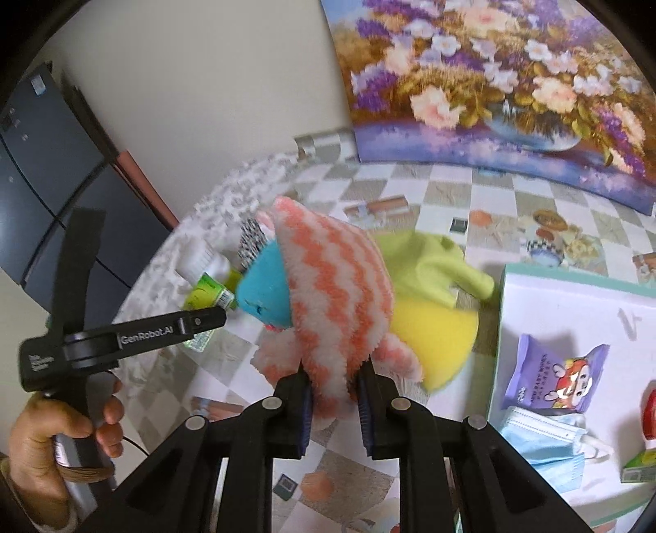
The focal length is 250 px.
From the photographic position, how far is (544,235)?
0.217 metres

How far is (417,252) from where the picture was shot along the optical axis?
0.201m

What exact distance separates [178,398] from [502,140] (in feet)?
1.947

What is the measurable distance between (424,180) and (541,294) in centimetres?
23.9

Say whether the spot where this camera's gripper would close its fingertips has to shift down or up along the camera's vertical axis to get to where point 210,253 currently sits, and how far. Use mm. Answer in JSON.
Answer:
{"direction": "up", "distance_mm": 76}

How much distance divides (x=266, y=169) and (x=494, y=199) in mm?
517

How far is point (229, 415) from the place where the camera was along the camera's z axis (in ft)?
0.772

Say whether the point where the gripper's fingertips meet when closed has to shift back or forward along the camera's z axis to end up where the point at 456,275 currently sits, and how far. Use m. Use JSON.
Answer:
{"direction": "forward", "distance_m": 0.065}

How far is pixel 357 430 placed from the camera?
0.190 metres

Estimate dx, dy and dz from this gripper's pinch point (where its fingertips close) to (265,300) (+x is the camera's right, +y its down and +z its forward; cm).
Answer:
(-5.2, -2.7, 6.1)

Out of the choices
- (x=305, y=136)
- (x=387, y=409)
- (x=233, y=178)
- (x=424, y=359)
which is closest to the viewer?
(x=387, y=409)

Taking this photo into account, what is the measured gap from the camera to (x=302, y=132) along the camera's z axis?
0.542 meters

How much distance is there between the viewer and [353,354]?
0.106 metres

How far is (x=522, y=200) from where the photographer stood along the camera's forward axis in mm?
255

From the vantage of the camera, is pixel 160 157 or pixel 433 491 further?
pixel 160 157

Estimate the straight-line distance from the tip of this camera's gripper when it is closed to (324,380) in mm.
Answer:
32

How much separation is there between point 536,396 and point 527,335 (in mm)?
50

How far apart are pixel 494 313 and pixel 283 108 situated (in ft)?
2.031

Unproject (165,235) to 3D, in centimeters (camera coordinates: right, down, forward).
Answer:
(-102.7, -32.5, 128.6)

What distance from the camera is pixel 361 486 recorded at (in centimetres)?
15.9

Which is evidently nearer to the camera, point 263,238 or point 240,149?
point 263,238

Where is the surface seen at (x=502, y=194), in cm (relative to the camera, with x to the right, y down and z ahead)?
(23.5, -13.1, 27.3)

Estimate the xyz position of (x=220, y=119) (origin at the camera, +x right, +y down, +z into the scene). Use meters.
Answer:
(-0.344, -0.521, 0.589)

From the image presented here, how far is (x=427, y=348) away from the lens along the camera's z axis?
15.9cm

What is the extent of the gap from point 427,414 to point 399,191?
335 mm

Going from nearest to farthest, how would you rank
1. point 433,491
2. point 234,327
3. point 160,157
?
point 433,491 → point 234,327 → point 160,157

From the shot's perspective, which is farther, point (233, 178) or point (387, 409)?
point (233, 178)
